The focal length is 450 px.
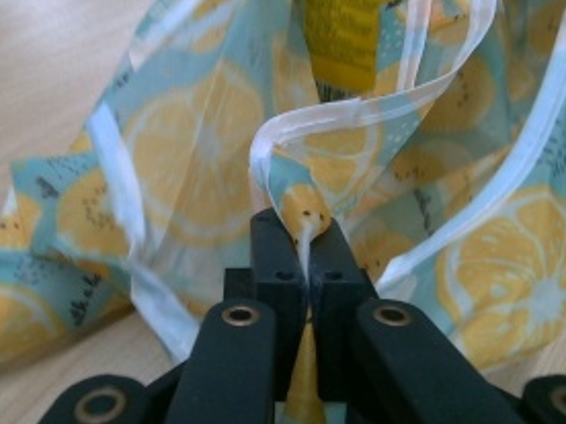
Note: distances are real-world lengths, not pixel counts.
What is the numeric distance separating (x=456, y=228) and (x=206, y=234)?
0.070 metres

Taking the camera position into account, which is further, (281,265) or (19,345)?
(19,345)

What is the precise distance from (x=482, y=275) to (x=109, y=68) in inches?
9.33

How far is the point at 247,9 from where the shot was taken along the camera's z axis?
15.3 cm

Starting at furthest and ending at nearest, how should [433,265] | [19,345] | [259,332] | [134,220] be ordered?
[19,345] > [134,220] > [433,265] > [259,332]

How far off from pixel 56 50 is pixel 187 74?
17.3 centimetres

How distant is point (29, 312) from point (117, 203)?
0.183ft

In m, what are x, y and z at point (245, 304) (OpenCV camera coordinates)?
(-0.006, 0.016, 0.075)

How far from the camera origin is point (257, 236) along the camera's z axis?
0.310 feet

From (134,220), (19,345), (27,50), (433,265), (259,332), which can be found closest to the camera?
(259,332)

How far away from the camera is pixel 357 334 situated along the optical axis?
0.236ft

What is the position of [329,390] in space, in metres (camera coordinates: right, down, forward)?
(0.008, 0.032, 0.081)

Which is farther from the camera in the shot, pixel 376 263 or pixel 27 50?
pixel 27 50

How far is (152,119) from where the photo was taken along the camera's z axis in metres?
0.138

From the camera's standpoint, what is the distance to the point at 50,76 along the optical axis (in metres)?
0.253

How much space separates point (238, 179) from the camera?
142 millimetres

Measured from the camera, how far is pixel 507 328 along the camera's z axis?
0.098 metres

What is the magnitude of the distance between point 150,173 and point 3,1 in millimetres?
278

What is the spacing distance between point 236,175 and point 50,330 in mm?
87

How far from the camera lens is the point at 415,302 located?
0.101 meters

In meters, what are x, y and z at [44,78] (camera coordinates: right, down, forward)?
(-0.141, -0.079, 0.251)

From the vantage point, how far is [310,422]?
0.267 feet

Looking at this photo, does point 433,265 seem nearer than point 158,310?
Yes
